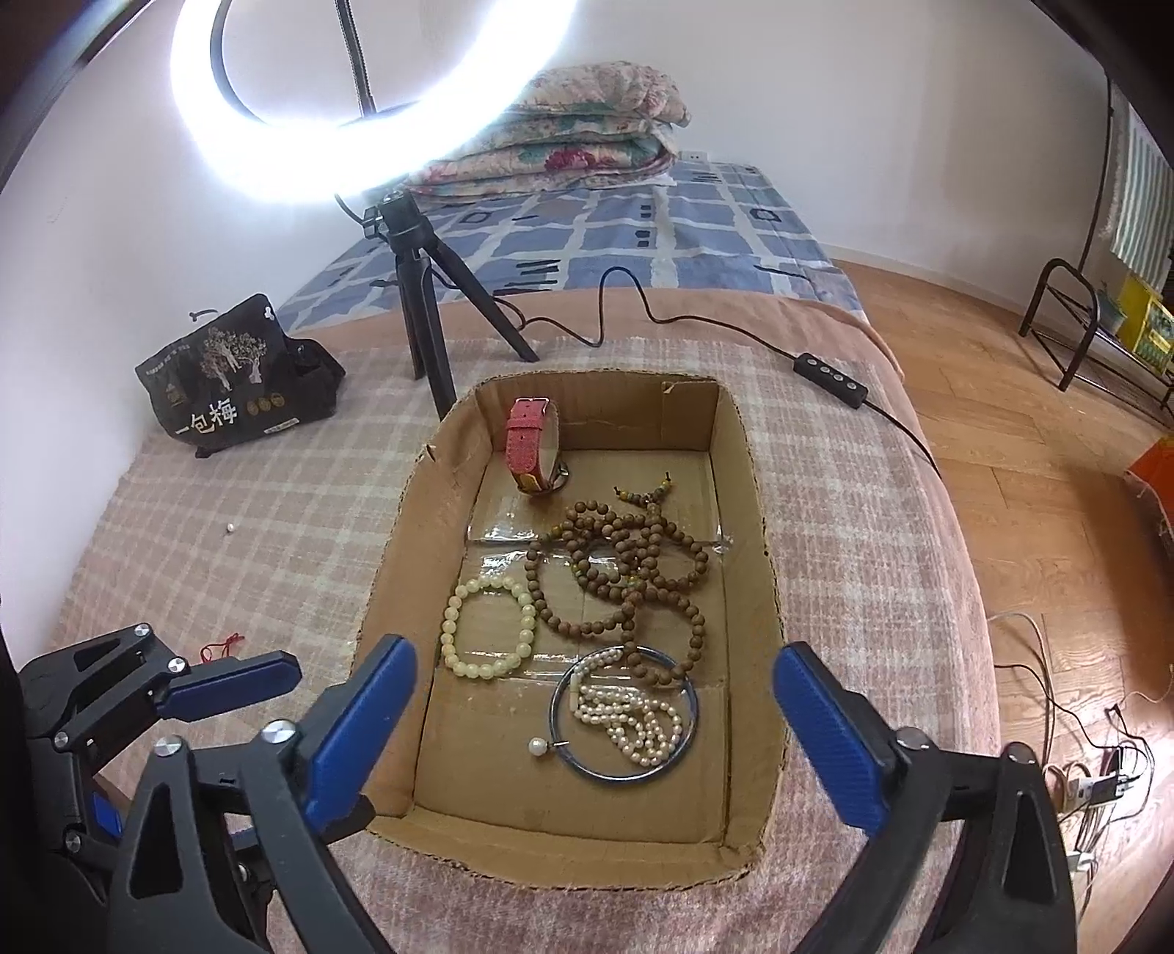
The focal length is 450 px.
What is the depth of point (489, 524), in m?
0.278
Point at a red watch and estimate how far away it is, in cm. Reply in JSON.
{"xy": [532, 432], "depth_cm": 24.9}
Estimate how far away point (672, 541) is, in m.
0.258
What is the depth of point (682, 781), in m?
0.178
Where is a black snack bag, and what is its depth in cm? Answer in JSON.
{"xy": [234, 382], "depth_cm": 33.2}
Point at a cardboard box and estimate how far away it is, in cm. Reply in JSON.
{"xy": [458, 789], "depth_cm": 18.4}
